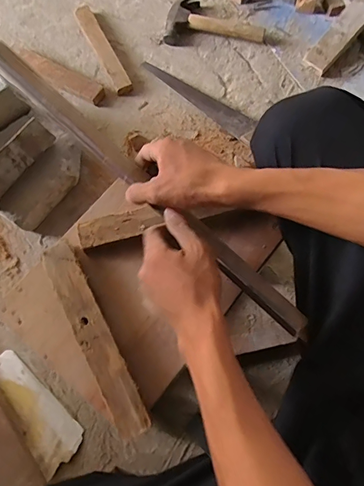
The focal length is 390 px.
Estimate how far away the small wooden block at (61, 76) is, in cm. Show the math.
Opposite edges: (18, 54), (105, 95)
True size ≈ 20.1 cm
Apparent size = √((105 − 18)² + (95 − 54)²) = 96 px
Depth = focal length × true size ÷ apparent size = 390 × 20.1 ÷ 96 = 81.7 cm
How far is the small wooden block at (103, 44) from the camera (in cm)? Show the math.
Opposite edges: (79, 6), (127, 93)
True size ≈ 21.5 cm
Apparent size = √((127 − 79)² + (93 − 6)²) = 99 px
Depth = focal length × true size ÷ apparent size = 390 × 21.5 ÷ 99 = 84.7 cm
